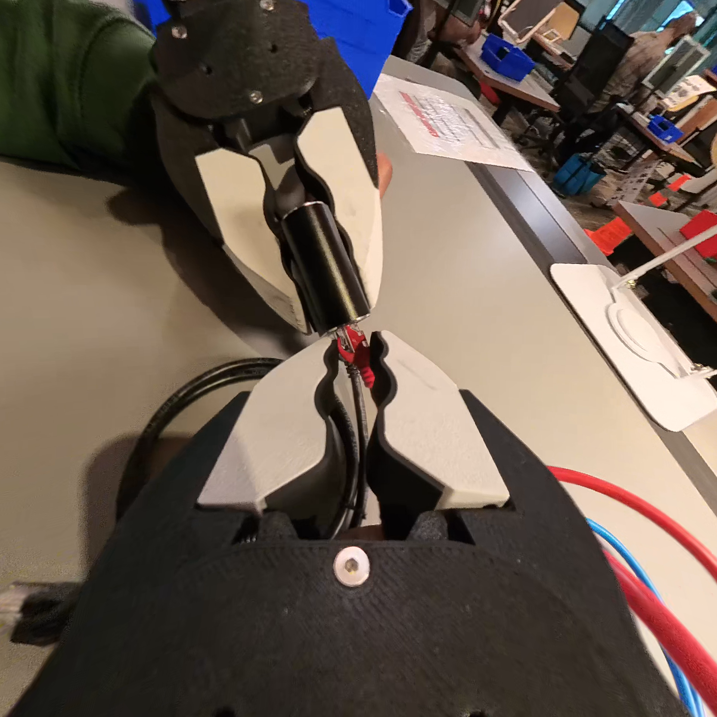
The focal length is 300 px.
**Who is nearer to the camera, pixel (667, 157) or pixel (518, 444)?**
pixel (518, 444)

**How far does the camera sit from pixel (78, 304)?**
0.168 m

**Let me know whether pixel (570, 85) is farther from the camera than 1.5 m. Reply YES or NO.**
YES

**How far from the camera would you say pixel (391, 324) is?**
0.246 m

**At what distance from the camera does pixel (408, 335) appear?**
0.246 m

